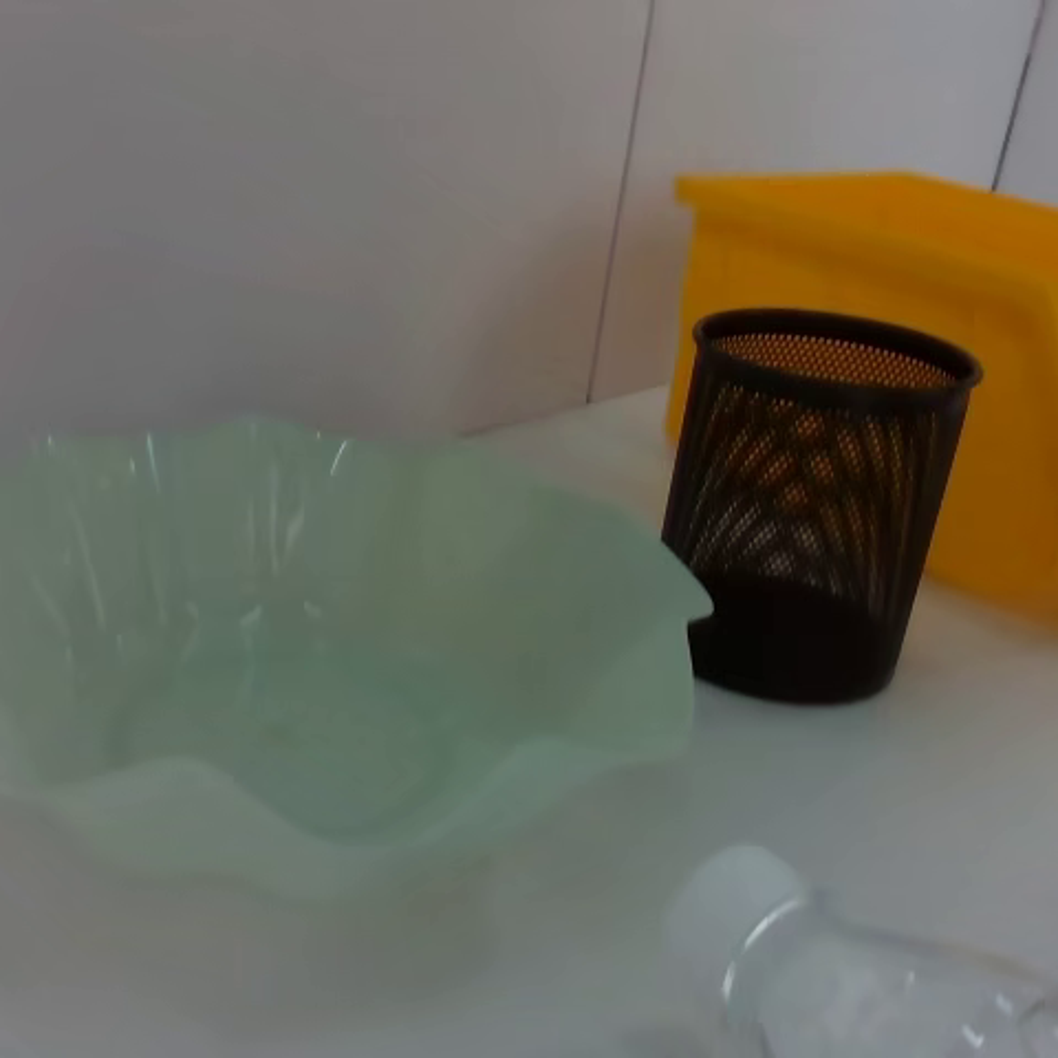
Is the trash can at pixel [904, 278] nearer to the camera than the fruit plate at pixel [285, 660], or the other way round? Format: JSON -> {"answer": "fruit plate"}
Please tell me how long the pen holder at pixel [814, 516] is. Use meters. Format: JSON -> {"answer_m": 0.126}
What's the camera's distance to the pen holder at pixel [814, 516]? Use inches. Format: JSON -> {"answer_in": 15.3}
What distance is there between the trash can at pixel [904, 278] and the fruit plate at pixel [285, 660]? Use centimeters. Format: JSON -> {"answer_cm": 26.1}
